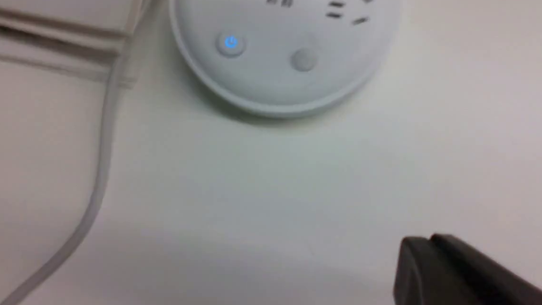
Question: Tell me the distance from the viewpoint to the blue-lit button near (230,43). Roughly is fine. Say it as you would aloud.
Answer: twenty-four centimetres

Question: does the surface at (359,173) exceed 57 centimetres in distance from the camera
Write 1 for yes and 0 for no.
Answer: 0

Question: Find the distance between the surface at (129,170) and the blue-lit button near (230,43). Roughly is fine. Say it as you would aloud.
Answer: ten centimetres

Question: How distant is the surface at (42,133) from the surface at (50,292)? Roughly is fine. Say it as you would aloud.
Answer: ten centimetres

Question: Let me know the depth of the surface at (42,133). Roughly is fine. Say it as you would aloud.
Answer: twenty-eight centimetres

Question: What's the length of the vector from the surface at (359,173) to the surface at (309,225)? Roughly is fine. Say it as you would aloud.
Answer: four centimetres

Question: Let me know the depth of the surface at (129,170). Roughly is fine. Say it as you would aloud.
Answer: twenty-eight centimetres

